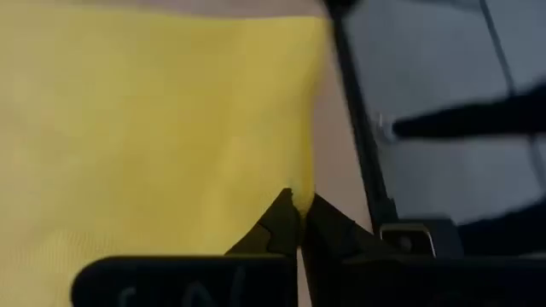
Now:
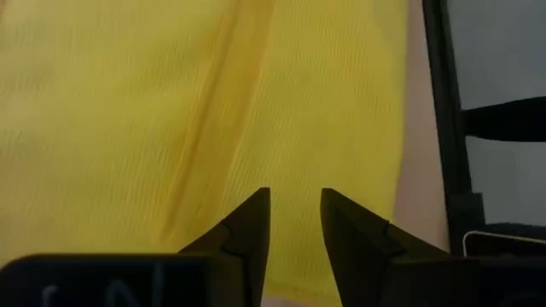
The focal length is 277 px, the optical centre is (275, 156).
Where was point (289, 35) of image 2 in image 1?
[237, 99]
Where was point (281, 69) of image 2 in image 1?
[234, 125]
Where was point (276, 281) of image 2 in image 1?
hidden
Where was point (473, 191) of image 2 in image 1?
[388, 197]
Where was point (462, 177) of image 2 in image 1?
[377, 187]
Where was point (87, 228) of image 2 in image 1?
hidden
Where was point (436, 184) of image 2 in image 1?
[358, 195]
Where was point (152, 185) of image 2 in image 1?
[146, 224]
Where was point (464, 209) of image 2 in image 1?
[380, 210]
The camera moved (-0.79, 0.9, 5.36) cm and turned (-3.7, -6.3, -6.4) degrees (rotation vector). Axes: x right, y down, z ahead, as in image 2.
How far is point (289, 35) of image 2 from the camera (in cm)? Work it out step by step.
Same point in image 1: (237, 99)
Lens distortion: small
With the camera's turn undone = (237, 99) rotated by (3.7, 6.3, 6.4) degrees = (275, 78)
Parallax in y = 78 - 35 = 43 px
Pixels from centre = 78 - 156 = -78 px
Depth = (focal length · move down - pixels from centre · move ahead) / parallax = (277 · 0.9 - (-78) · 5.36) / 43 = (249.3 - (-418.08)) / 43 = 667.38 / 43 = 15.5 cm
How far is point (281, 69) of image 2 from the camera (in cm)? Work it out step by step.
Same point in image 1: (234, 125)
Lens distortion: small
With the camera's turn undone = (234, 125) rotated by (3.7, 6.3, 6.4) degrees = (269, 104)
Parallax in y = 104 - 69 = 35 px
Pixels from centre = 104 - 156 = -52 px
Depth = (focal length · move down - pixels from centre · move ahead) / parallax = (277 · 0.9 - (-52) · 5.36) / 35 = (249.3 - (-278.72)) / 35 = 528.02 / 35 = 15.1 cm
